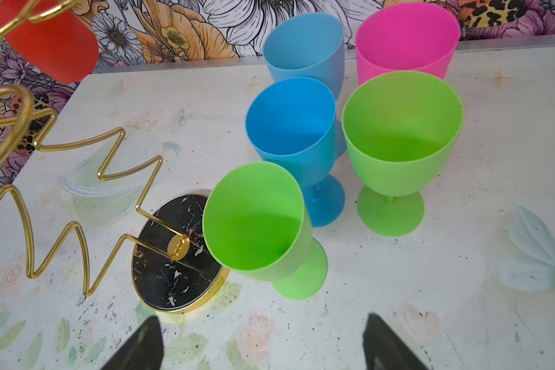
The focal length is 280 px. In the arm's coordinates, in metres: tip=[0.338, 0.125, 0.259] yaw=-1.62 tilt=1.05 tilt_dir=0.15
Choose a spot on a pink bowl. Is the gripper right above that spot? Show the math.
Pink bowl: at (407, 37)
Going straight down, the gripper lands at: (335, 348)
Gap right in the image ≈ 0.122 m
Gap up in the image ≈ 0.249 m
Image right, in the arm's axes = (cos(yaw), sin(yaw)) = (cos(-1.62), sin(-1.62)) = (-0.049, -0.999)
Image up, in the arm's axes = (-sin(yaw), cos(yaw)) = (0.999, -0.049)
Move = gap right × image right + gap up × image up = 0.122 × (-0.049, -0.999) + 0.249 × (0.999, -0.049) = (0.243, -0.134) m
Goal = tip + move = (0.338, 0.125) + (0.243, -0.134) = (0.581, -0.009) m
Distance to move = √(0.243² + (-0.134)²) = 0.277 m
Lined up (within 0.02 m)? 0.277 ≥ 0.02, so no
